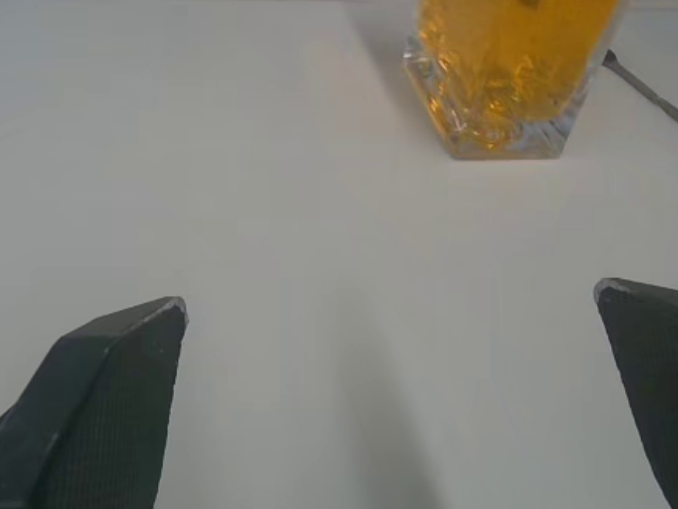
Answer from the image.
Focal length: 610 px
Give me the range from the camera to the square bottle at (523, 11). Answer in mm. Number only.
221
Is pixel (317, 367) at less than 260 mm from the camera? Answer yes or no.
yes
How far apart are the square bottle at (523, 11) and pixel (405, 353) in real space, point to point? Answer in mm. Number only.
134
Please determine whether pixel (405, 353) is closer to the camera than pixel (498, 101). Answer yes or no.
yes
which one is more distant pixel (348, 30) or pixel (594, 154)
pixel (348, 30)
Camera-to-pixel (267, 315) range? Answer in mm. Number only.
180
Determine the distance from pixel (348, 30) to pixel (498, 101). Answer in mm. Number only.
119
